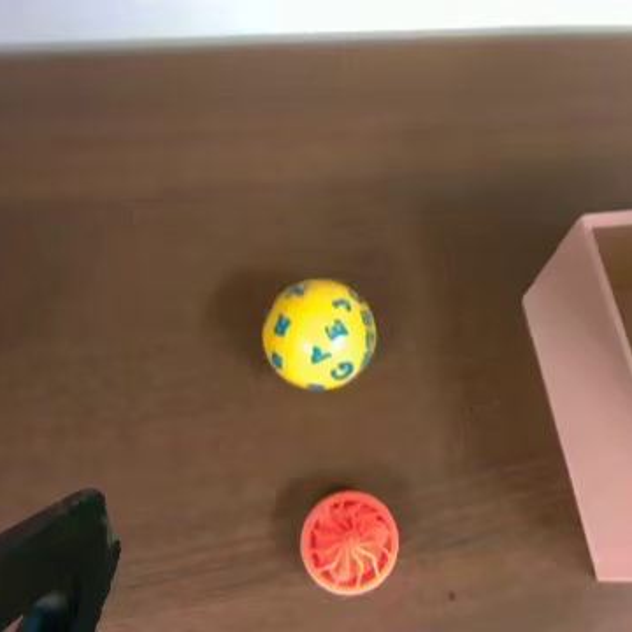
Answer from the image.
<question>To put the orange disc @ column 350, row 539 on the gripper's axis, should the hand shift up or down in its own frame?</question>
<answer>down</answer>
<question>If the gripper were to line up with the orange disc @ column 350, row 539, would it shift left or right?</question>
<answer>left</answer>
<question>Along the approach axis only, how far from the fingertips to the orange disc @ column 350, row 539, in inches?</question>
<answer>5.7</answer>
